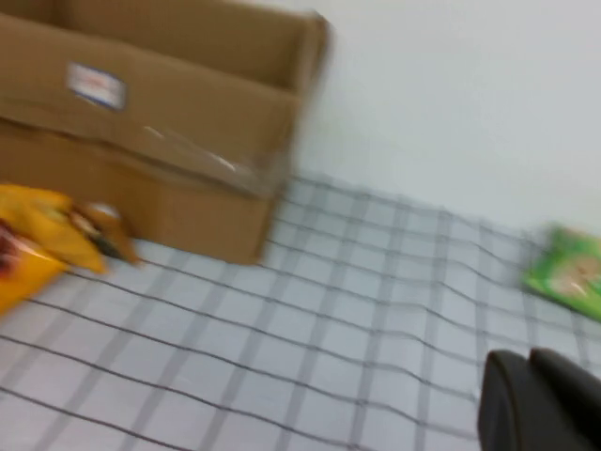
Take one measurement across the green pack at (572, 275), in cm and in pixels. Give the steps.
Real size ≈ 7.5 cm
Edges: (560, 302), (591, 236)
Size in the image = sqrt((591 - 560)^2 + (302 - 236)^2) = 73 px
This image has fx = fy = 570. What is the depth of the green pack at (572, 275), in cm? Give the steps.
Depth = focal length * real size / size in the image = 570 * 7.5 / 73 = 58.6 cm
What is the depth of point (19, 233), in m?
0.457
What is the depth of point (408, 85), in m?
0.585
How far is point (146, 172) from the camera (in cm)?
47.9
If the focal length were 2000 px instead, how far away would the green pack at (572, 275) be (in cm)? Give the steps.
Depth = focal length * real size / size in the image = 2000 * 7.5 / 73 = 205.5 cm
